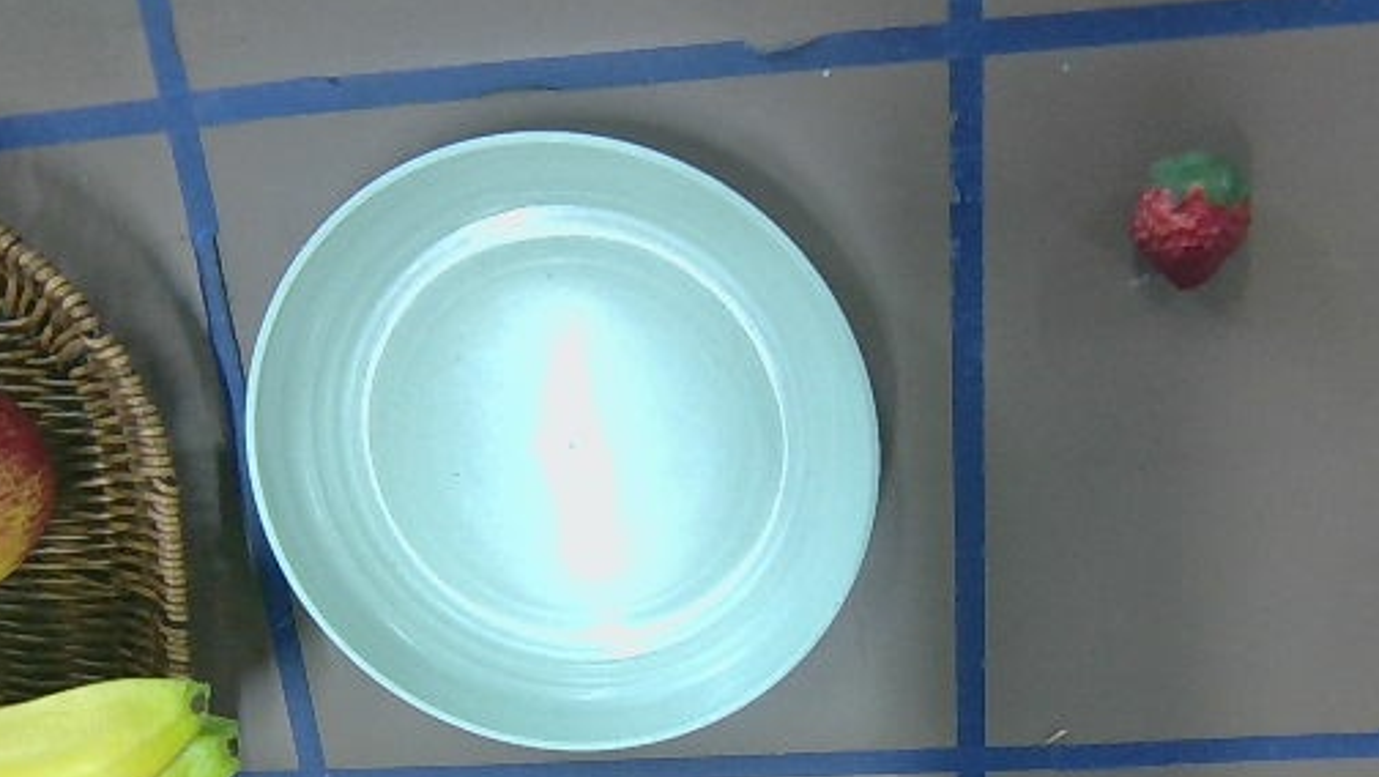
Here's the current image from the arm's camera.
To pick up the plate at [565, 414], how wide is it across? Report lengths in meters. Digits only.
0.194

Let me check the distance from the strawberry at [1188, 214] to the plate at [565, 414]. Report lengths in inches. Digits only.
7.6

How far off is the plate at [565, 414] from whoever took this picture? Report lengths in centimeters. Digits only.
40.5

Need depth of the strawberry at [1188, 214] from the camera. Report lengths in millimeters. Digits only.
358

